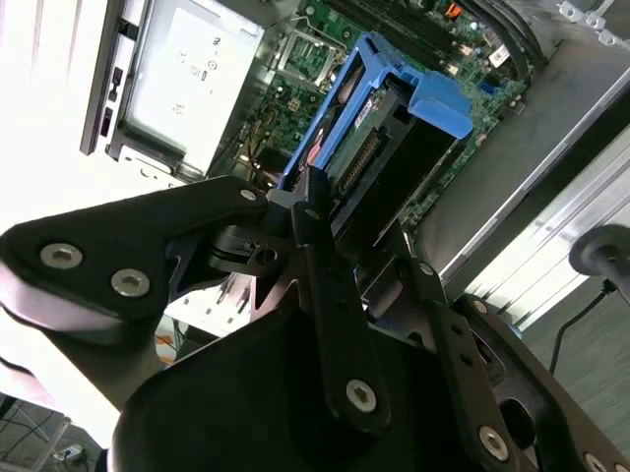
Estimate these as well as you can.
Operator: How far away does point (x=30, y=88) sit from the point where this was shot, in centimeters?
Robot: around 29 cm
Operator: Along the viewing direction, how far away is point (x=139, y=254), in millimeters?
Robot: around 75 mm
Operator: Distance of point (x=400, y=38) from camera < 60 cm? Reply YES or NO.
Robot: YES
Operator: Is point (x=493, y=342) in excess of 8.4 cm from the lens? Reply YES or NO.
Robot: YES
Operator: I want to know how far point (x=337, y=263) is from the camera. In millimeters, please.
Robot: around 96 mm
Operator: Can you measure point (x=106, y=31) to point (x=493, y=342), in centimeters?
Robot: around 31 cm
